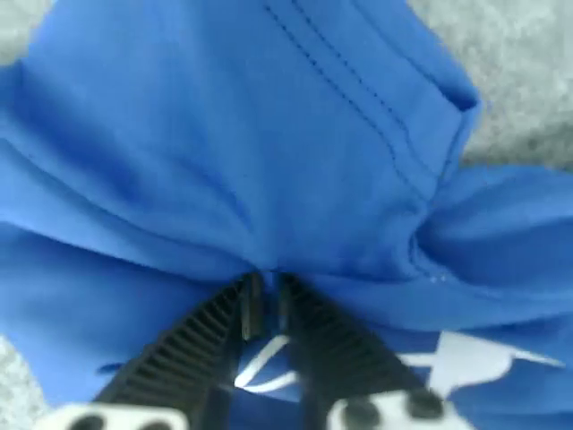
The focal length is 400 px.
Q: What's the z-distance of pixel x=397, y=288 from the camera (meters)? Just the number.
A: 0.115
Q: how about pixel x=227, y=354, is it farther than 0.19 m from the camera
(yes/no)
A: no
Q: From the camera, how far is pixel x=90, y=96 (meters)? Just the number.
A: 0.106
Q: From the camera's point of view, is pixel x=385, y=28 or pixel x=526, y=417 farther away?
A: pixel x=526, y=417
Q: If you stretched a string from pixel x=397, y=288 straight to pixel x=26, y=246, how long would it be (meters)? Just the number.
A: 0.106
Q: How far away does pixel x=26, y=246 sit from the point where this was shot (meters)? Just the number.
A: 0.114
Q: how far apart pixel x=90, y=96 and pixel x=526, y=417
Measure in meters. Just the number.
A: 0.159
